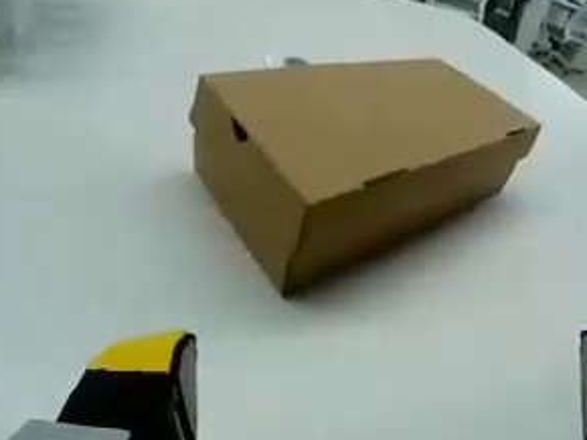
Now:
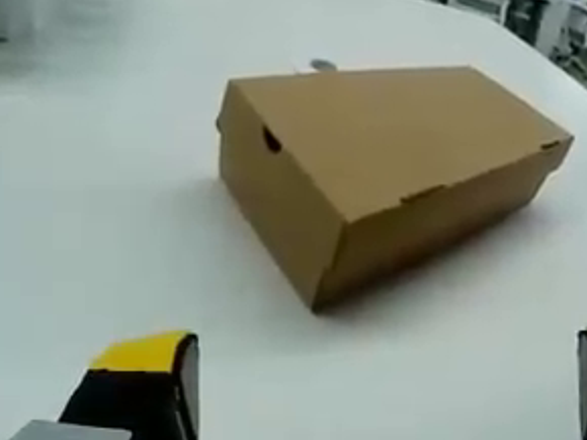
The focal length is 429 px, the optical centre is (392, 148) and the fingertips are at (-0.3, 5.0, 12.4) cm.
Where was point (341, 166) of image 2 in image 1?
[307, 153]
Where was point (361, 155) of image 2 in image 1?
[325, 142]
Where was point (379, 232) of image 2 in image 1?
[346, 216]
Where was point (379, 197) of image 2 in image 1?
[341, 182]
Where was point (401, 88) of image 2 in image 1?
[368, 80]
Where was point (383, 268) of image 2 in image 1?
[354, 254]
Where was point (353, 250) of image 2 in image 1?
[318, 233]
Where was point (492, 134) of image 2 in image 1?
[459, 123]
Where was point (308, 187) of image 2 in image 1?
[273, 173]
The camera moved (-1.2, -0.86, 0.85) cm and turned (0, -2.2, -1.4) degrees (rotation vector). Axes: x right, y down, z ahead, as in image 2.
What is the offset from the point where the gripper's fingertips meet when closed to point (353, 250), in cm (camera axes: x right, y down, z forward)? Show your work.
Match in image 1: (318, 233)
Lens distortion: small
With the camera's turn undone = (318, 233) rotated by (0, 2.2, 1.4) degrees = (333, 231)
Parallax in x = 333 − 353 = -20 px
Pixels from centre = 333 − 392 = -59 px
Depth = (focal length × move right − pixels from centre × move ahead) / parallax = (429 × (-1.2) − (-59) × 0.85) / (-20) = (-514.8 − (-50.15)) / (-20) = -464.65 / (-20) = 23.2 cm
Right of the camera = (x − centre x) × depth / focal length = (353 − 392) × 23.2 / 429 = -2.1 cm
Down from the camera = (y − centre y) × depth / focal length = (250 − 148) × 23.2 / 429 = 5.5 cm
From the fingertips = (right, down, depth) − fingertips = (-2.1, 5.5, 23.2) − (-0.3, 5.0, 12.4) = (-1.8, 0.5, 10.8) cm
Between the fingers? no
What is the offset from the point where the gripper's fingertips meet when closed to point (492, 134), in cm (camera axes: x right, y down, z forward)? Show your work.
Match in image 1: (459, 123)
Lens distortion: too large to triangulate
Depth ≈ 35.1 cm
Right of the camera ≈ 8.4 cm
Down from the camera ≈ -1.2 cm
From the fingertips = (right, down, depth) − fingertips = (8.4, -1.2, 35.1) − (-0.3, 5.0, 12.4) = (8.7, -6.2, 22.7) cm
Between the fingers? no
